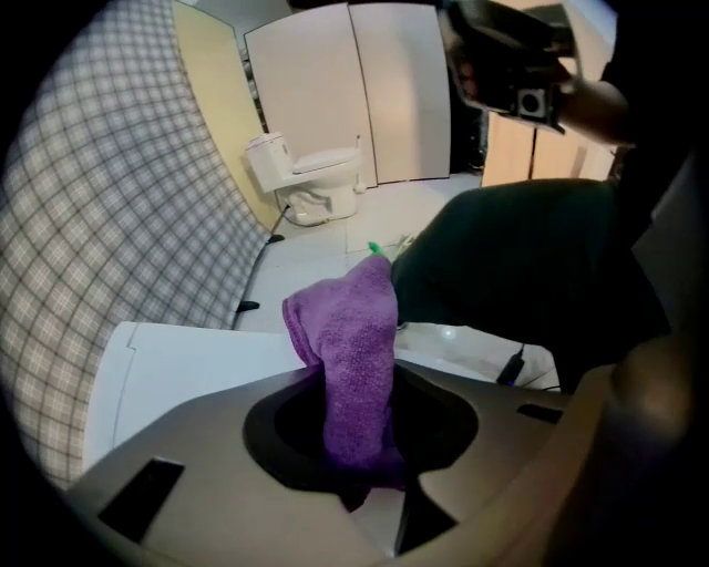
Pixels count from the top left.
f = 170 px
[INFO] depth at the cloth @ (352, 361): 7 cm
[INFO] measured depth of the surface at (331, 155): 90 cm
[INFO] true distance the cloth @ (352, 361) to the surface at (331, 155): 119 cm
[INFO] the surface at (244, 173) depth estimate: 86 cm
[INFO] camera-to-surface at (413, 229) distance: 99 cm
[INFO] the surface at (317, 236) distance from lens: 109 cm
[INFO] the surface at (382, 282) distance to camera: 10 cm
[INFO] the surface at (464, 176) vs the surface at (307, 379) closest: the surface at (307, 379)
